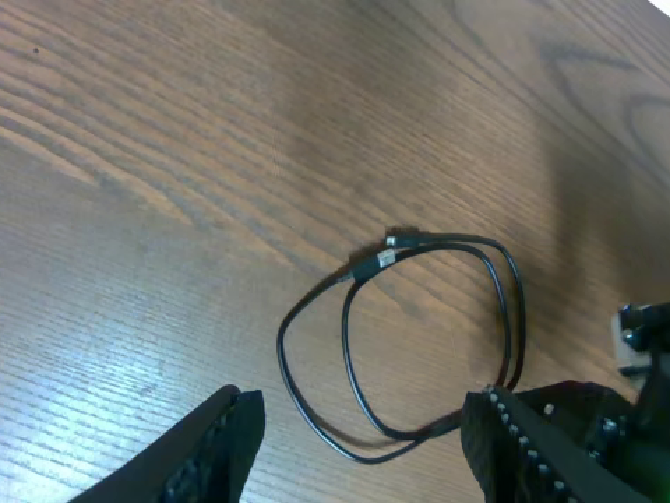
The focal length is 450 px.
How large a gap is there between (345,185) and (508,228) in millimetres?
141

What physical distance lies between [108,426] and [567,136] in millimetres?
411

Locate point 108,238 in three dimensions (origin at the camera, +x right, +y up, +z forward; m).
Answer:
(-0.142, 0.008, 0.294)

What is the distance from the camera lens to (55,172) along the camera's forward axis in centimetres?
28.7

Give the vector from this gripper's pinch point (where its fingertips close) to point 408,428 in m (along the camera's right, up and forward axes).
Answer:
(0.051, -0.101, 0.248)

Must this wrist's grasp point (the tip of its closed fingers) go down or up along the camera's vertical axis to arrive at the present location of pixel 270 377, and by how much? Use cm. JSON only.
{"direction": "down", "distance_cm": 5.4}

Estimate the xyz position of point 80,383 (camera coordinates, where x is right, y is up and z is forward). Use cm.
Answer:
(-15.8, -8.2, 29.1)

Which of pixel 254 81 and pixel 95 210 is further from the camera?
pixel 254 81

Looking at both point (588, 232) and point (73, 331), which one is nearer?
point (73, 331)

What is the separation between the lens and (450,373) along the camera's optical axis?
13.81 inches

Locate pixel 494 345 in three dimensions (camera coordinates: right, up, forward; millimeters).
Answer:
(130, -77, 360)

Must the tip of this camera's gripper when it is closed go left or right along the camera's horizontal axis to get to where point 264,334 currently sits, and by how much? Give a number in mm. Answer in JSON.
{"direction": "left", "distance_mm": 53}

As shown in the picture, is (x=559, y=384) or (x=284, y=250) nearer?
(x=559, y=384)

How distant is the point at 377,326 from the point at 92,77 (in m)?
0.250

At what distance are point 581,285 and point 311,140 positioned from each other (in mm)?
261

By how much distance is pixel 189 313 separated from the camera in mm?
306

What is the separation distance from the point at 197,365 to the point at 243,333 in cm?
3.6

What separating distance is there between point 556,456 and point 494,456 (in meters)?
0.013

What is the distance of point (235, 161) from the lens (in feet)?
1.024

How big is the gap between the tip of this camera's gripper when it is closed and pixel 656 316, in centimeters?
22.6

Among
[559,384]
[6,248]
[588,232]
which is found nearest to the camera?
[559,384]

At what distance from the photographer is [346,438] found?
0.331m

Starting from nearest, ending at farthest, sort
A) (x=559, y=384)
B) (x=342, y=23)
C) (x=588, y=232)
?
(x=559, y=384), (x=342, y=23), (x=588, y=232)

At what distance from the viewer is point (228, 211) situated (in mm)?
311

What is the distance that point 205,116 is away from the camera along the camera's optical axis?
0.308 meters

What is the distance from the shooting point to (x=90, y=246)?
0.292 meters

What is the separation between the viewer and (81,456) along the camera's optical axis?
0.291 metres
